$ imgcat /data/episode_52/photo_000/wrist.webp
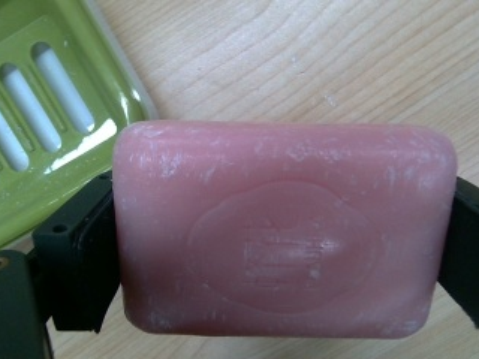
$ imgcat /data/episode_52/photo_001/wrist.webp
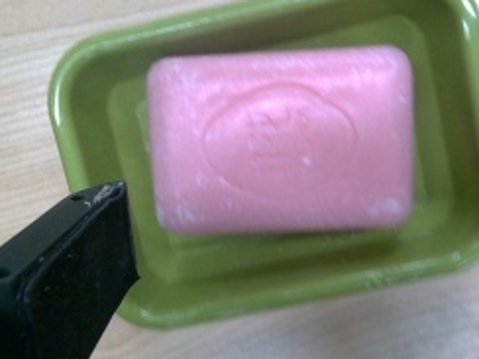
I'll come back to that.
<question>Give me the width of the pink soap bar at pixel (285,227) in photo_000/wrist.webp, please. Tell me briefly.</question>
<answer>roughly 5.0 cm</answer>
